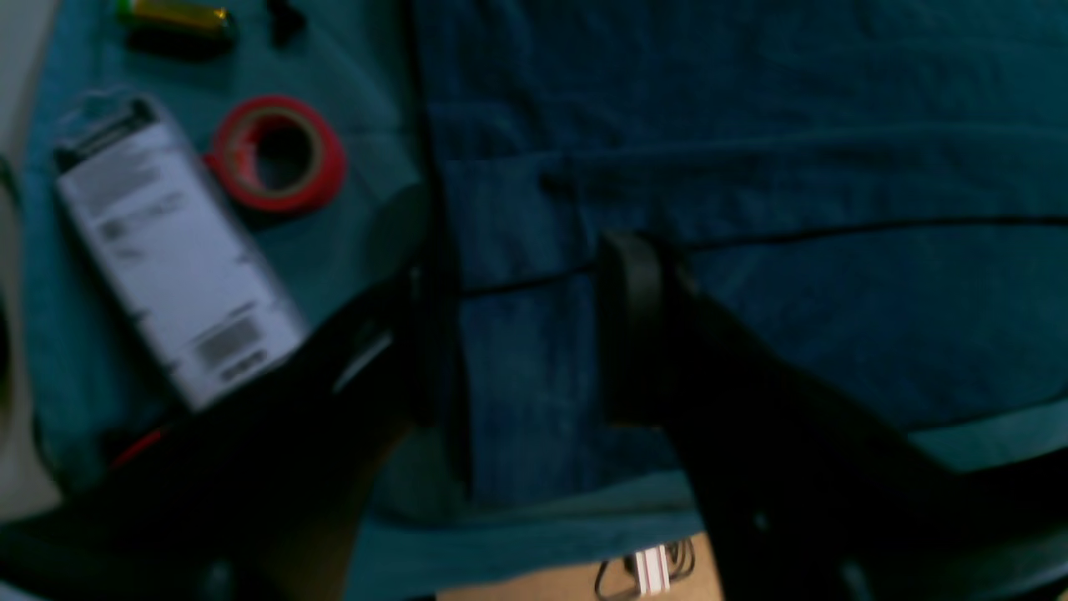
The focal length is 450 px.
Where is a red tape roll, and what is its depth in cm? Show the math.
Pixel: (272, 113)
Endpoints: (258, 210), (301, 103)
Apparent size = √((301 - 258)² + (210 - 103)²) = 115 px
Real size ≈ 4.7 cm
Distance = focal length · real size / apparent size = 450 · 4.7 / 115 = 18.4 cm
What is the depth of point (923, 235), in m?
0.212
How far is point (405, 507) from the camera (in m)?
0.195
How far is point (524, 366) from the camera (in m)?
0.200
